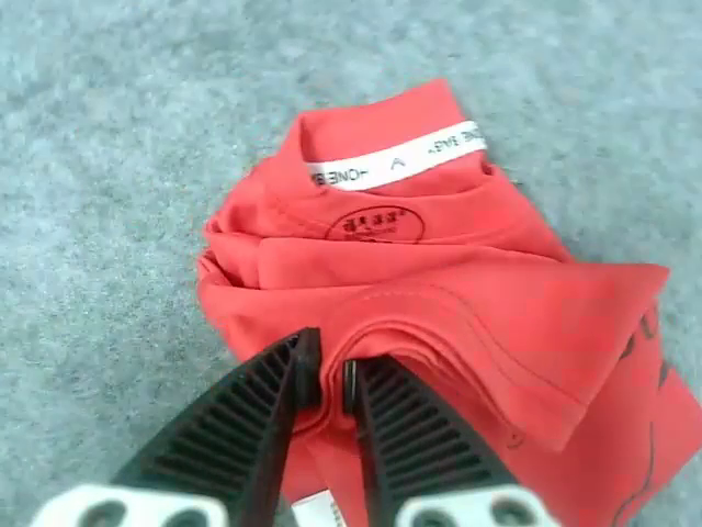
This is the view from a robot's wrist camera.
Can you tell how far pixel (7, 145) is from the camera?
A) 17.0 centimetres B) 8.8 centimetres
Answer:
A
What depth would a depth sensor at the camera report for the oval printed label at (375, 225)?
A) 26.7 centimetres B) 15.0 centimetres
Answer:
B
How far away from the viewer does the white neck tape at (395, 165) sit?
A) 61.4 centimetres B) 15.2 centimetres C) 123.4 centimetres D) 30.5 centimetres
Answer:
B
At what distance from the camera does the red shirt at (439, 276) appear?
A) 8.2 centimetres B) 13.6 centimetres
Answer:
B
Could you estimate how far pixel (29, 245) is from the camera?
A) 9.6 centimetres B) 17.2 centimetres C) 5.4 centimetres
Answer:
B
